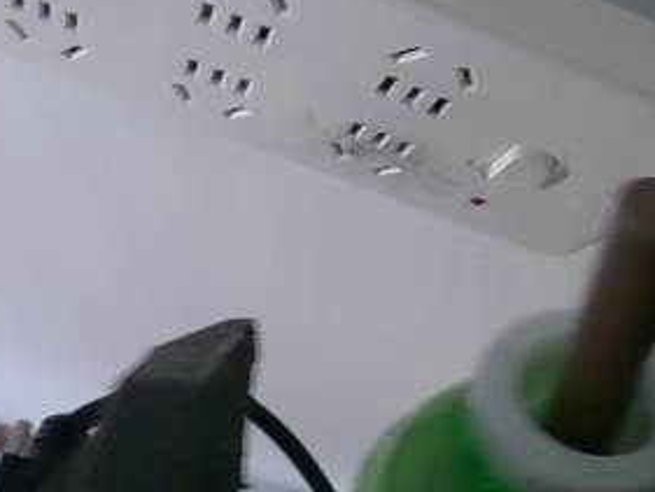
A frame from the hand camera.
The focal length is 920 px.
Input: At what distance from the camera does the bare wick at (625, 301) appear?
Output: 7.2 centimeters
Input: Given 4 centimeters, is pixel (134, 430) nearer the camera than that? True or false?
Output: false
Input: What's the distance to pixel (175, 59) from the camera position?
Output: 21.3 centimeters
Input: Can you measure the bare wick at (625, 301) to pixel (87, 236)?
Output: 43.1 centimeters
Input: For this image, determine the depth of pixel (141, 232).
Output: 44.1 centimeters
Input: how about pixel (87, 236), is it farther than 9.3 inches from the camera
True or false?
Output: true
